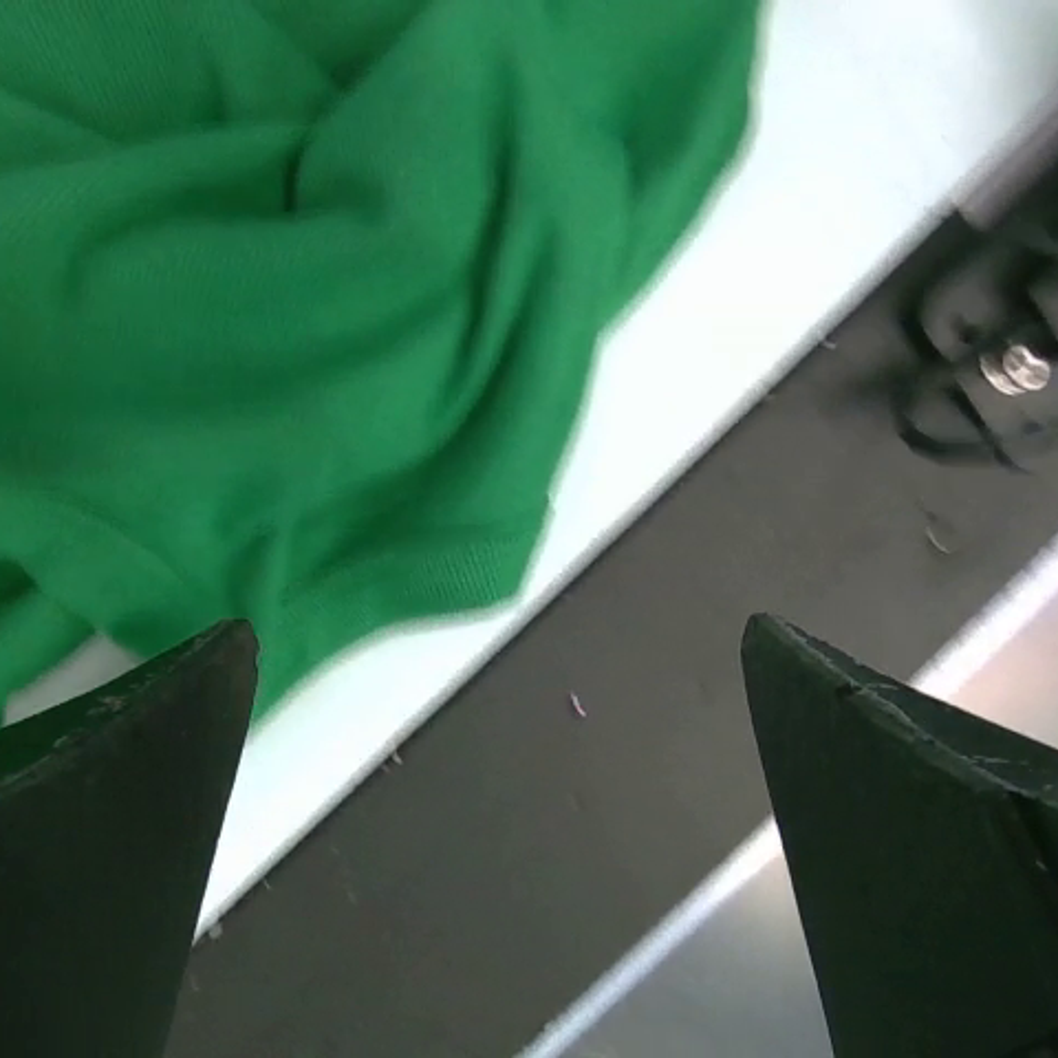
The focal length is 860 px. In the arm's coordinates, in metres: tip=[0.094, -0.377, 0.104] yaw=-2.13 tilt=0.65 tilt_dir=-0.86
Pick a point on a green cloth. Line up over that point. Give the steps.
Green cloth: pixel (192, 309)
Where the gripper would land: (435, 529)
Gap right in the picture ≈ -0.053 m
Gap up in the picture ≈ 0.056 m
Picture right, in the arm's axes = (cos(yaw), sin(yaw)) = (cos(-2.13), sin(-2.13)) = (-0.531, -0.848)
Picture up, in the arm's axes = (-sin(yaw), cos(yaw)) = (0.848, -0.531)
Move = gap right × picture right + gap up × picture up = -0.053 × (-0.531, -0.848) + 0.056 × (0.848, -0.531) = (0.076, 0.015) m
Goal = tip + move = (0.094, -0.377) + (0.076, 0.015) = (0.170, -0.362) m
Length of the move = √(0.076² + 0.015²) = 0.077 m
Lined up before moving (within 0.02 m)? 0.077 ≥ 0.02, so no
